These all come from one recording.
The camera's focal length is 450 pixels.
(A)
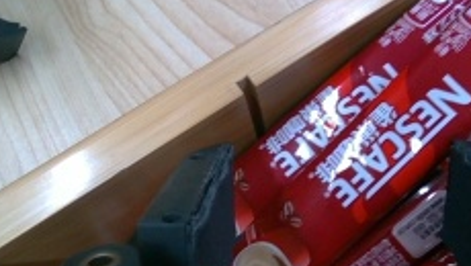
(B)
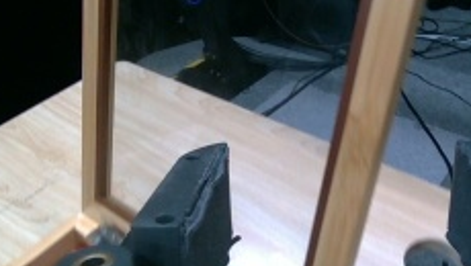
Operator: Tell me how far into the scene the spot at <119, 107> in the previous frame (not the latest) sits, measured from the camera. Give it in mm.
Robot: It's about 192 millimeters away.
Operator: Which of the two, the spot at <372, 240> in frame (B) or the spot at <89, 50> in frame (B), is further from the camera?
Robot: Probably the spot at <372, 240> in frame (B).
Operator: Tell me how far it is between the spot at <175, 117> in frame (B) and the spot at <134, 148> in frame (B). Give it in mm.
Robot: approx 50 millimeters
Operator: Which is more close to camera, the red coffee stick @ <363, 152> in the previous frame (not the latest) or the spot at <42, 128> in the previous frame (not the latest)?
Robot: Looks like the red coffee stick @ <363, 152> in the previous frame (not the latest).
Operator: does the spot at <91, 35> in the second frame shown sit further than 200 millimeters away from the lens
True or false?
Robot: True
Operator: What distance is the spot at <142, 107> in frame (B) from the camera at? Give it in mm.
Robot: Close to 320 millimeters.
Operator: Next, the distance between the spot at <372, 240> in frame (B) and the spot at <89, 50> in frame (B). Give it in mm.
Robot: 275 millimeters
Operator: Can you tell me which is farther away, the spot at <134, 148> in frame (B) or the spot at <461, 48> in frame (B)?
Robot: That's the spot at <461, 48> in frame (B).
